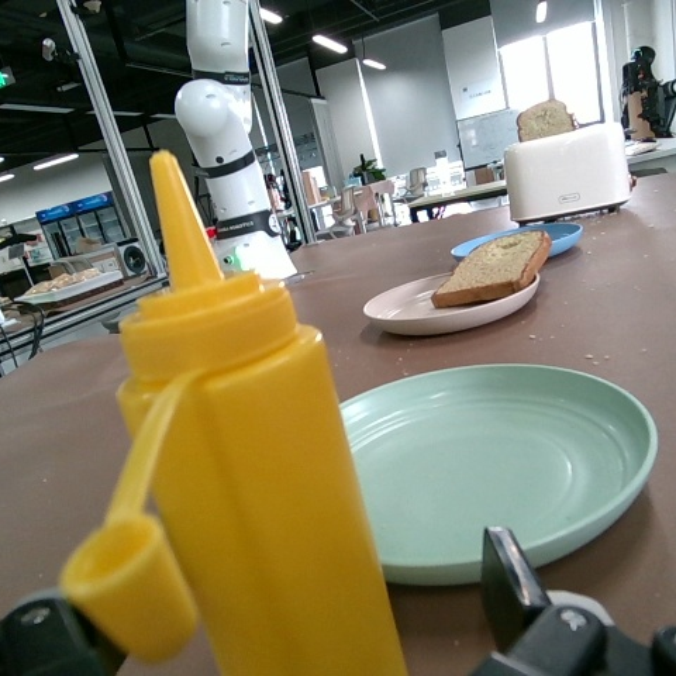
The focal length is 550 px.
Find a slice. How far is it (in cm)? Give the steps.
Location: (499, 268)
Endpoints: (440, 287), (548, 251)
Span in the image = √((548 - 440)² + (287 - 251)²) = 114 px
Physical span ≈ 12.8 cm
Distance from the camera = focal length × physical span / span in the image = 550 × 12.8 / 114 = 61.8 cm
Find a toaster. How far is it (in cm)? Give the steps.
Location: (572, 172)
Endpoints: (506, 181), (627, 164)
Span in the image = √((627 - 506)² + (181 - 164)²) = 122 px
Physical span ≈ 22.6 cm
Distance from the camera = focal length × physical span / span in the image = 550 × 22.6 / 122 = 101.9 cm
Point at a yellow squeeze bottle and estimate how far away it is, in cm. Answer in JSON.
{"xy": [268, 555], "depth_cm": 10.7}
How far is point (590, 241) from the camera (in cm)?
82.7
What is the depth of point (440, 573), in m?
0.202
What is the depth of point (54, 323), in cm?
156.1
